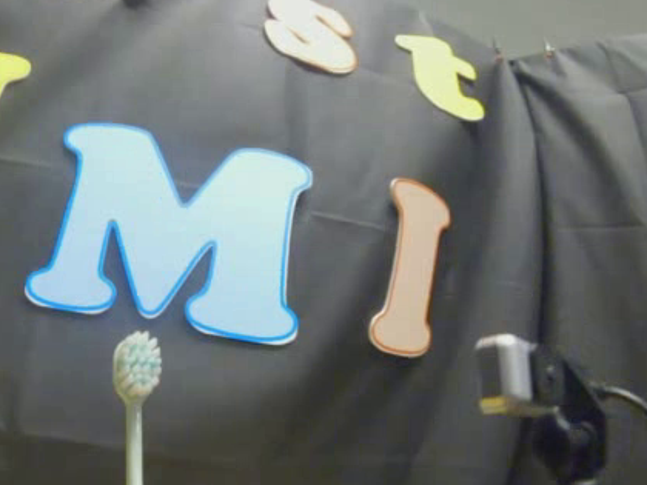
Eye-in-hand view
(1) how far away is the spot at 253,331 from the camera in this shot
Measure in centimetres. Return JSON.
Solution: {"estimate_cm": 77.1}
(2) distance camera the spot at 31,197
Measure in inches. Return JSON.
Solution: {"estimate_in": 25.7}
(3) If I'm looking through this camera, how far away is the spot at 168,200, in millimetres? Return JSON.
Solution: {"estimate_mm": 766}
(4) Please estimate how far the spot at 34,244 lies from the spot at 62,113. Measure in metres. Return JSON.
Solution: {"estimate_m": 0.265}
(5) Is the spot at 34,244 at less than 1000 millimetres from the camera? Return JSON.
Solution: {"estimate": true}
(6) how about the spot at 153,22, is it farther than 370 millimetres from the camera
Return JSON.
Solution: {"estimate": true}
